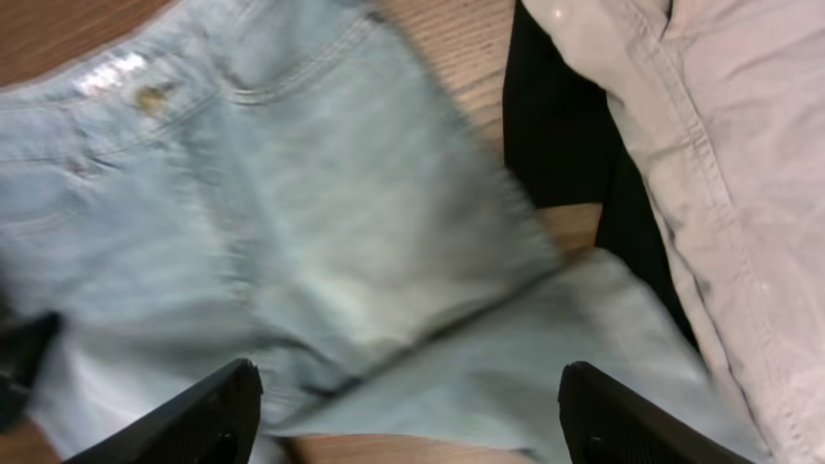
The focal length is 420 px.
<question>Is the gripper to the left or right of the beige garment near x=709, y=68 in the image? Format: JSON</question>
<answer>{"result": "left"}</answer>
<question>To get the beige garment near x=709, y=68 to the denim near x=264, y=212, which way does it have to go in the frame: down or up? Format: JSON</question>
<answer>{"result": "down"}</answer>
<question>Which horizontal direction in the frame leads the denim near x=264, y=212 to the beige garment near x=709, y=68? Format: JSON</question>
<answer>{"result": "right"}</answer>
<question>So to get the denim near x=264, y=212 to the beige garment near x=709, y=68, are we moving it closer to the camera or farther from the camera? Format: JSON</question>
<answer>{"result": "closer"}</answer>
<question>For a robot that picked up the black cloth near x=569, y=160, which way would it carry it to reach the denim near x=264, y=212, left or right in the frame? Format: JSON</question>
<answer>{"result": "left"}</answer>
